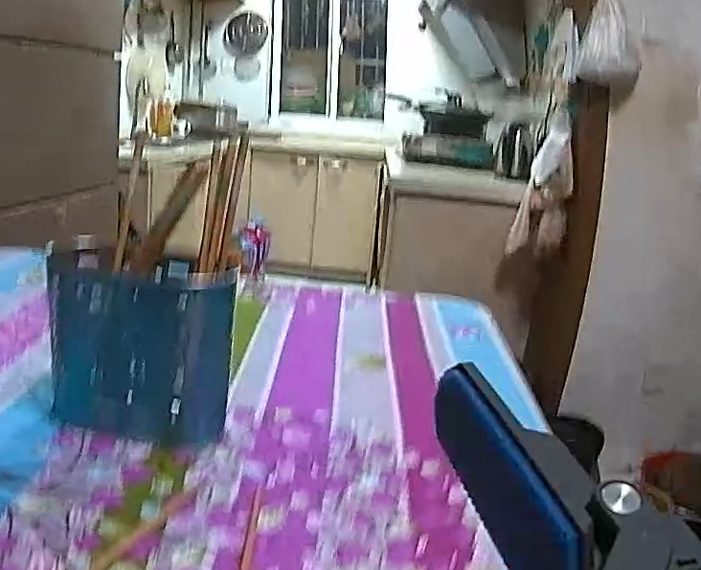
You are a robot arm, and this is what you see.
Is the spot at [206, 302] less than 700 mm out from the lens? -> yes
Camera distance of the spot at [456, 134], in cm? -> 235.0
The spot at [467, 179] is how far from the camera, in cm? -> 192.9
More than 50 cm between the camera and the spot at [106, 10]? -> yes
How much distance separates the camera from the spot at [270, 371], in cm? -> 58.0
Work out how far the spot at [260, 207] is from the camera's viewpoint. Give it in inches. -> 130.2
